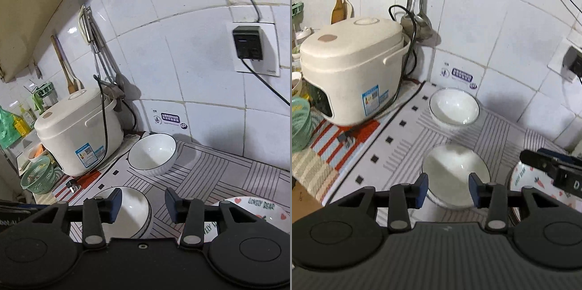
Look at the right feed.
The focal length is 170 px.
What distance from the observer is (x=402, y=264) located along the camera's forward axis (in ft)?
0.138

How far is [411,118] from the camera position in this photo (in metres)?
0.411

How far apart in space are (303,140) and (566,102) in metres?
0.673

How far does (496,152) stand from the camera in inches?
15.53

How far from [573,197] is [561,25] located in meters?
0.405

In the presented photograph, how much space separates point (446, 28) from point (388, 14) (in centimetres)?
18.5

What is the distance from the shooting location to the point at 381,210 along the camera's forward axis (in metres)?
0.285

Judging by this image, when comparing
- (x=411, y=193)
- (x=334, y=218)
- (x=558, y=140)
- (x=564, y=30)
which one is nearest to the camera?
(x=334, y=218)

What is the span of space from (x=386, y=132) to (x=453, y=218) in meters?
0.241

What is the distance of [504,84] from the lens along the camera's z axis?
40.3 centimetres

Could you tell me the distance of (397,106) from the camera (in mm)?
422

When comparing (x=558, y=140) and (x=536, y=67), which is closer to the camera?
(x=536, y=67)

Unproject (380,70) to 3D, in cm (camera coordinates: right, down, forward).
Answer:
(-11.9, -15.1, 30.5)

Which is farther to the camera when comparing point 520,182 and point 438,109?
point 438,109

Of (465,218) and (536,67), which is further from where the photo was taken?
(536,67)

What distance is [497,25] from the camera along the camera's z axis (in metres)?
0.292

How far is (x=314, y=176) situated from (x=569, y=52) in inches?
24.46

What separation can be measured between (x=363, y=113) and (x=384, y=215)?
0.220m

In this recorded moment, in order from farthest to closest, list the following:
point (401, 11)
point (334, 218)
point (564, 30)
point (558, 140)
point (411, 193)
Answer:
point (558, 140), point (401, 11), point (564, 30), point (411, 193), point (334, 218)

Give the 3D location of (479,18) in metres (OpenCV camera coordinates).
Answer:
(0.095, -0.294, 0.298)

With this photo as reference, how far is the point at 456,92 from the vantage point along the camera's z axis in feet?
1.337

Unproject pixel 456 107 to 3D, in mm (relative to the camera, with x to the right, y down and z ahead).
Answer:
(50, -97, 424)

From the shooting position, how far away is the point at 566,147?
0.439 meters
